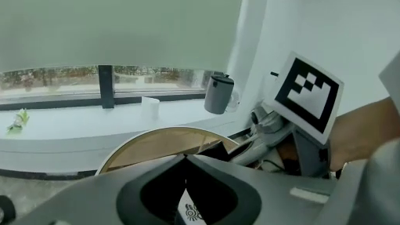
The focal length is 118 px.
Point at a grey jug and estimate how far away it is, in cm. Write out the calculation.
Position in the image: (217, 94)
Opposite edges: (207, 90), (231, 96)
Size in the image = sqrt((231 - 207)**2 + (96 - 90)**2) = 25 px
Actual size ~ 19.2 cm
Depth = focal length * actual size / size in the image = 118 * 19.2 / 25 = 90.6 cm
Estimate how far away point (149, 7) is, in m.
0.523
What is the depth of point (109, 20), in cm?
46.2
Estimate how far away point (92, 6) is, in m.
0.390
